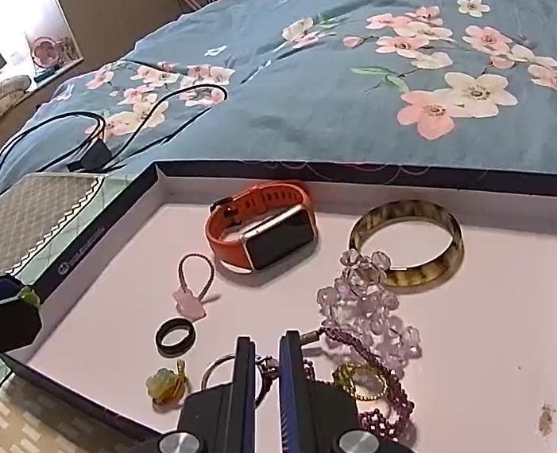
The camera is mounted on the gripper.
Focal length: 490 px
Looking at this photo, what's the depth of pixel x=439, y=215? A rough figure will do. 267 mm
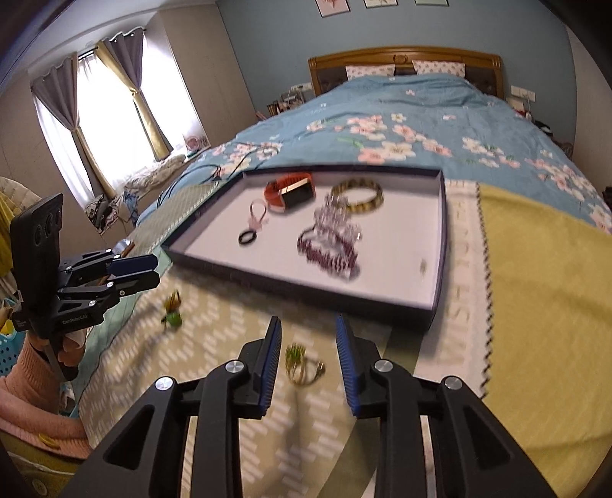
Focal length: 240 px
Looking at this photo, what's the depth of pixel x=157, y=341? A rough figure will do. 191 mm
